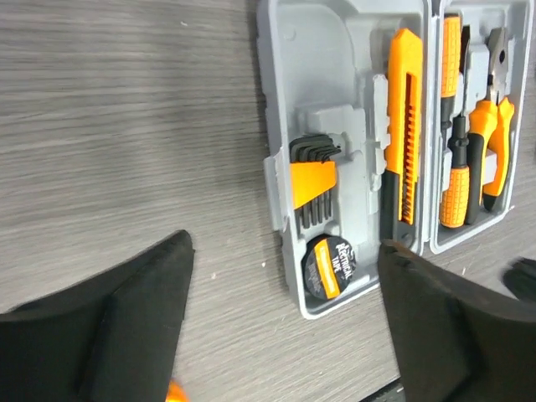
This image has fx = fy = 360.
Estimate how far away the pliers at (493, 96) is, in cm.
31.9
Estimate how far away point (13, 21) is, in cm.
14.2
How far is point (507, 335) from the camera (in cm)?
6.2
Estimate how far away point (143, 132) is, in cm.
17.8
